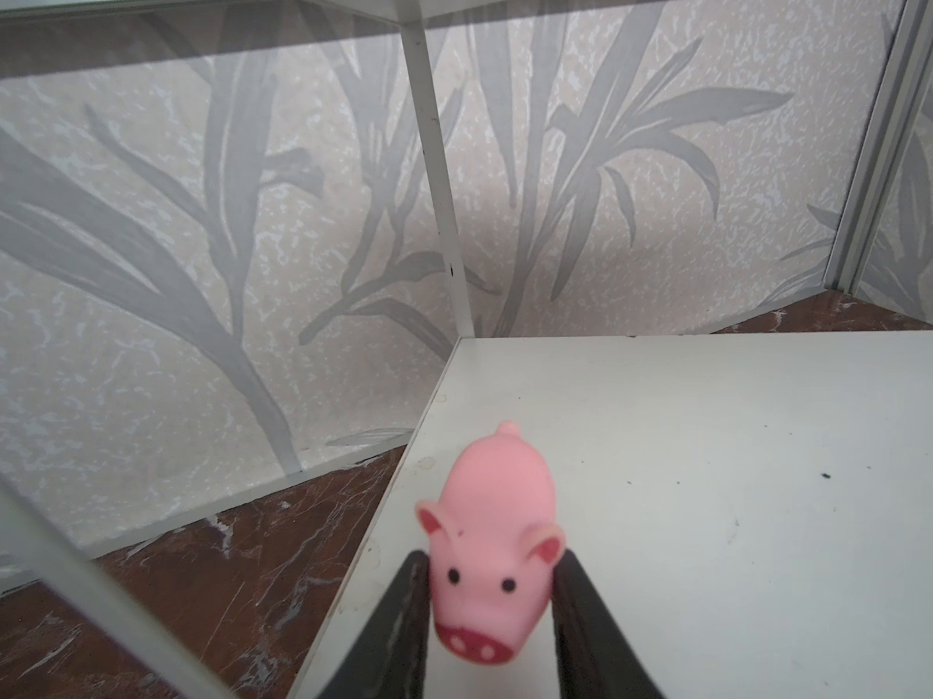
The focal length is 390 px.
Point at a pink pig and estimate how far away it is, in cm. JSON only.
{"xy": [491, 528], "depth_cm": 8.6}
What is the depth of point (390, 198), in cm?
36.7
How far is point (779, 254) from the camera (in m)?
0.57
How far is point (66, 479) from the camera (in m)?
0.37
